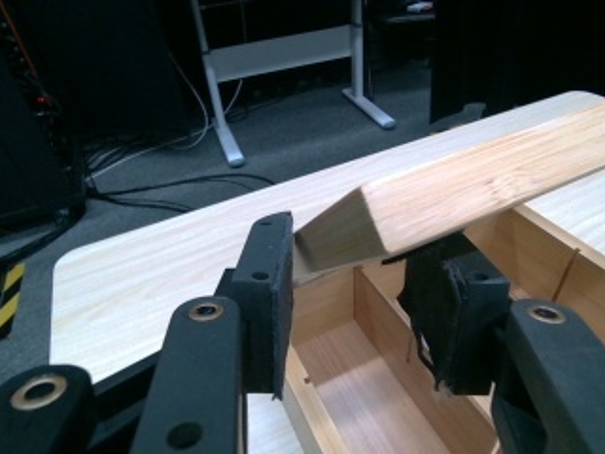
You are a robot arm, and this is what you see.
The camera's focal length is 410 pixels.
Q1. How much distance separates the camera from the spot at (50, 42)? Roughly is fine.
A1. I'd say 1.8 m.

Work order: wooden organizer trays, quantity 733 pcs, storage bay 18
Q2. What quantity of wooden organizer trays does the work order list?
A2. The work order lists 733 pcs.

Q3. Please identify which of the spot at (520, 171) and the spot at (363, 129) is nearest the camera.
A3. It looks like the spot at (520, 171) is nearer.

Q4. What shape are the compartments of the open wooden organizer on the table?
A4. Rectangular

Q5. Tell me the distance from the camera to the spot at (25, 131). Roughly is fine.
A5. Estimated at 1.4 m.

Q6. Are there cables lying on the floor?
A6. Yes, there are.

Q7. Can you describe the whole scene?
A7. A black robotic gripper is positioned over a light wood-grain table, with a wooden piece between or just beyond its jaws. Beneath it is an open wooden box divided into compartments. In the background are a dark floor, loose black and white cables, and a light-coloured metal stand.

